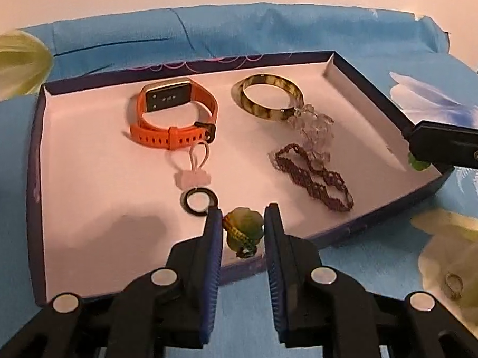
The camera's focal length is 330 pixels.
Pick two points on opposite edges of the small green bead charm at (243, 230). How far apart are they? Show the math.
Physical size ≈ 2.1 cm
Edge pixels: (243, 206), (243, 259)
Size in pixels = 259 - 206 = 53 px
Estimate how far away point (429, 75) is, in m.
0.417
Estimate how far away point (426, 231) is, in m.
0.212
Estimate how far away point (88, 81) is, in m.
0.252
